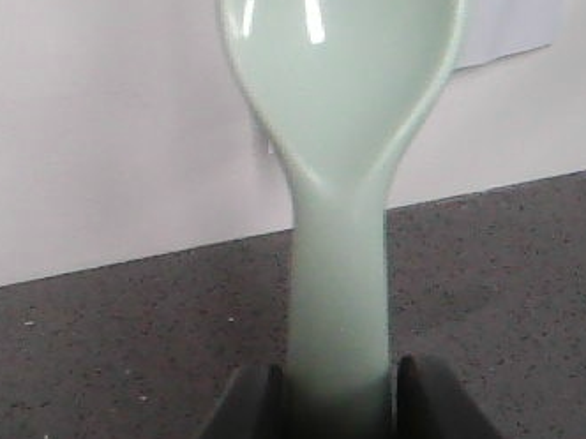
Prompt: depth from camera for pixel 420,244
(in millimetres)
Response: 557 millimetres.

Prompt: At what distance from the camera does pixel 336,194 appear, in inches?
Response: It's roughly 5 inches from the lens.

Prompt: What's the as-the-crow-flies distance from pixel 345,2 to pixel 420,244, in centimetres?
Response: Roughly 44 centimetres in a straight line.

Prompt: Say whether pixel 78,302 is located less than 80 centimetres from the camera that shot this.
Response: Yes

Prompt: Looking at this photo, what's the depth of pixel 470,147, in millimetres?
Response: Somewhere near 564 millimetres.

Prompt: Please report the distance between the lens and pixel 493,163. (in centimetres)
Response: Depth: 58 centimetres.

